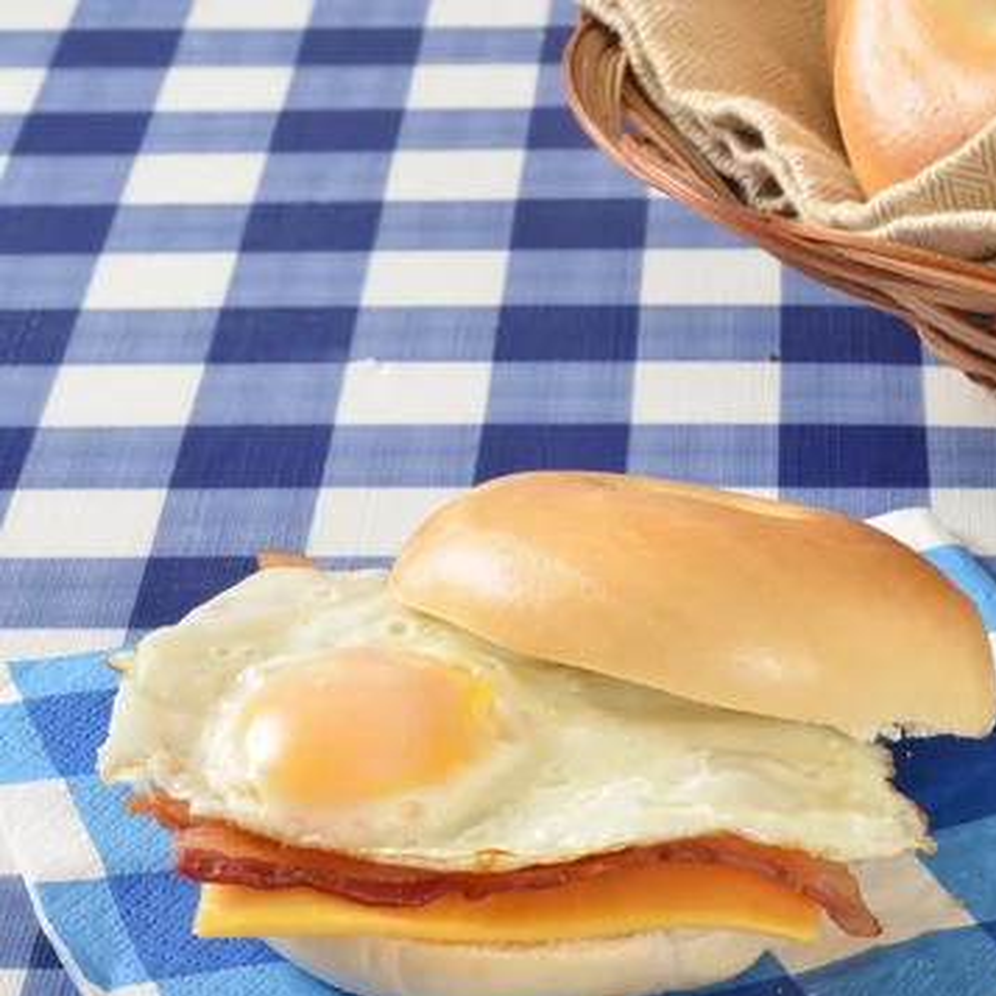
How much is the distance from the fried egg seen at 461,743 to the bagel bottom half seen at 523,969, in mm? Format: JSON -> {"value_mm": 37}
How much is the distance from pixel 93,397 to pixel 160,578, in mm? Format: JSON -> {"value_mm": 76}
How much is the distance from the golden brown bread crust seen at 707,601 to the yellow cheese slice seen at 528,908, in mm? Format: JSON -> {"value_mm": 57}
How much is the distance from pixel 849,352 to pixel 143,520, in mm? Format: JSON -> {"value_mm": 157}
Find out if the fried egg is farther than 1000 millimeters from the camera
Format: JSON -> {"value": false}
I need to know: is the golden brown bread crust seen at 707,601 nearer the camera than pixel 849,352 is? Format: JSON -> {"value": true}
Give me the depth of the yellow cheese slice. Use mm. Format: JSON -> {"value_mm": 551}
